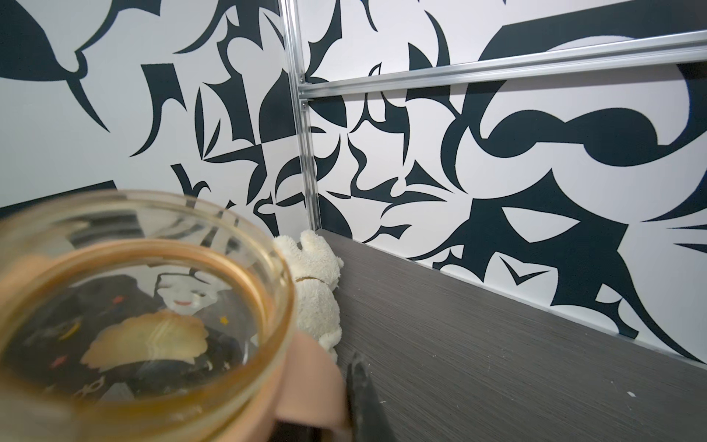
The straight-line distance between the gripper tips and the white plush dog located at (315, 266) is 41.9 centimetres.
